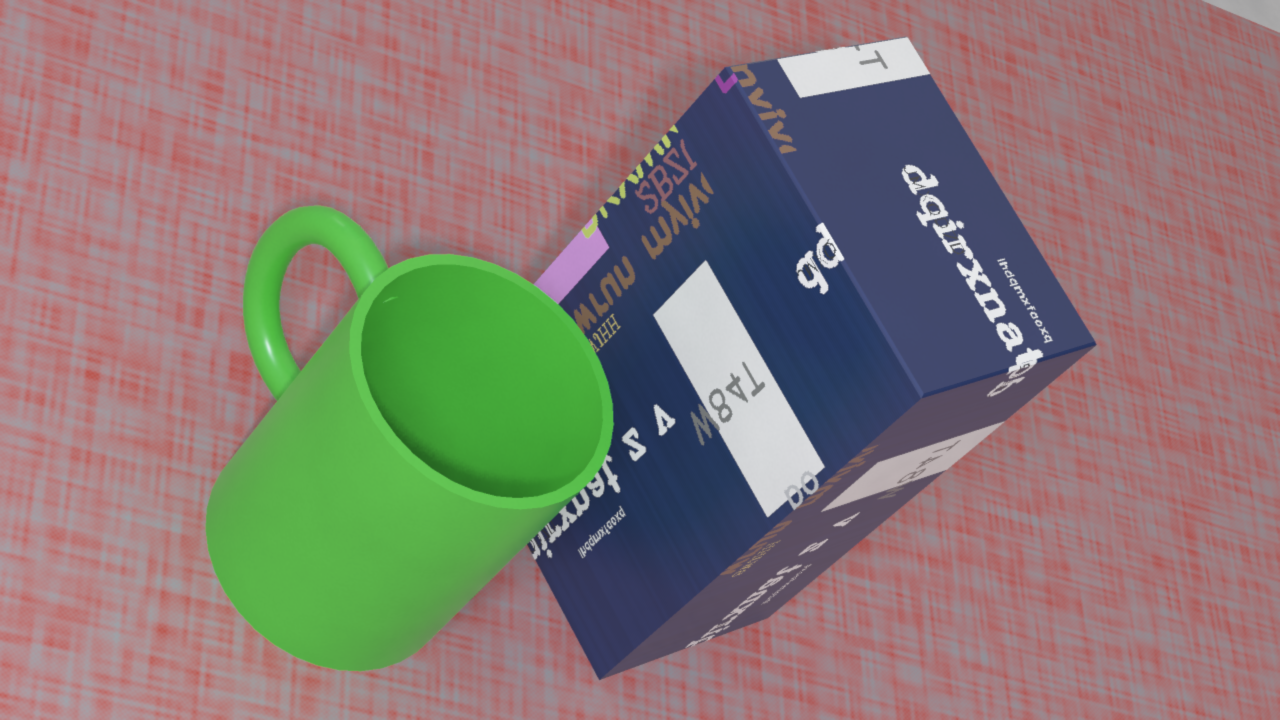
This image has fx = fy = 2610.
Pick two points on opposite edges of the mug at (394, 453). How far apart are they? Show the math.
Actual size ~ 11.5 cm
Endpoints: (321, 665), (462, 256)
Apparent size = sqrt((462 - 321)**2 + (665 - 256)**2) = 433 px
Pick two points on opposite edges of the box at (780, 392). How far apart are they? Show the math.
Actual size ~ 11.9 cm
Endpoints: (615, 192), (886, 519)
Apparent size = sqrt((886 - 615)**2 + (519 - 192)**2) = 425 px
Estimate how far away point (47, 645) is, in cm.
64.4
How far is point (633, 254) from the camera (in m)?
0.68
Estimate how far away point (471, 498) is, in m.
0.62
